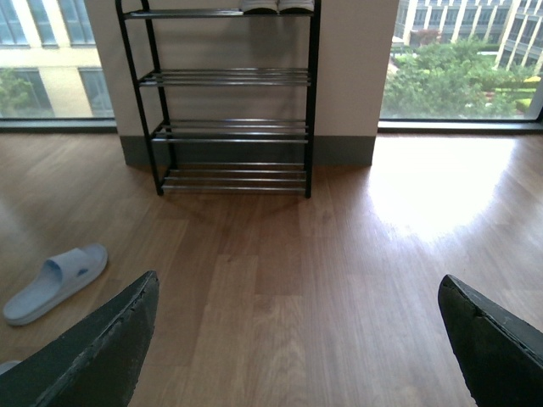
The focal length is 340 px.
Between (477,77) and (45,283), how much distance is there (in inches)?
67.33

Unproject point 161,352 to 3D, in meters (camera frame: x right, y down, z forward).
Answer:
(-0.212, 0.278, 0.645)

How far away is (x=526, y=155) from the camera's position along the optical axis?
1.371m

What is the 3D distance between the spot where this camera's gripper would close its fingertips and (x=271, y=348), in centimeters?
60.3

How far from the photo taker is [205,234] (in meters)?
0.952

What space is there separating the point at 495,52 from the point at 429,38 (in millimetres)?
284

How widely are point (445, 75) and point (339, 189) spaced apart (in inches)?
30.25

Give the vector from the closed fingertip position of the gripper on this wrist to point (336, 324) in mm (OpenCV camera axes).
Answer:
(125, 219, 595)

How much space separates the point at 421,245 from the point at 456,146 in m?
0.782

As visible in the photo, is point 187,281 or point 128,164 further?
point 128,164

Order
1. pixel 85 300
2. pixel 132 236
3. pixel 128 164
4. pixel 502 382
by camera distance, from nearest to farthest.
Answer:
pixel 502 382 → pixel 85 300 → pixel 132 236 → pixel 128 164

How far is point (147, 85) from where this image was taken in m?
0.968

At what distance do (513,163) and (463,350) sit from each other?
1.539 metres

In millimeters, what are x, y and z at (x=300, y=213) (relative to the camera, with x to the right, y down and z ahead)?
(89, 18, 1042)

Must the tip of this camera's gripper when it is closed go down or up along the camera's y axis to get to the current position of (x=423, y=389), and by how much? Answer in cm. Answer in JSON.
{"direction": "down", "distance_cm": 29.3}

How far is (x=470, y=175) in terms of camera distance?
4.062 ft

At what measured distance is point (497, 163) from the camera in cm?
131.9

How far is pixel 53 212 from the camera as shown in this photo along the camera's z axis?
1046 millimetres

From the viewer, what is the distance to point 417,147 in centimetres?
146.0

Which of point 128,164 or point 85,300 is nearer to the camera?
point 85,300

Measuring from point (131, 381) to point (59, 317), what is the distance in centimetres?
78.2

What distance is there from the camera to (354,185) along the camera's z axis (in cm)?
118.6

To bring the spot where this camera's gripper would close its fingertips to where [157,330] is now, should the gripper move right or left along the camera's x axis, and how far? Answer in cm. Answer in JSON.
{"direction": "left", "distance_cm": 24.1}

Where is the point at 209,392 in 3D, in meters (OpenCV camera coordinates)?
(-0.108, 0.320, 0.581)

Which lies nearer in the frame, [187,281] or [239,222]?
[187,281]

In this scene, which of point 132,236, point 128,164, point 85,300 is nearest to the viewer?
point 85,300

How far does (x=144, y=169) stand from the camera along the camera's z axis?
1.304 metres
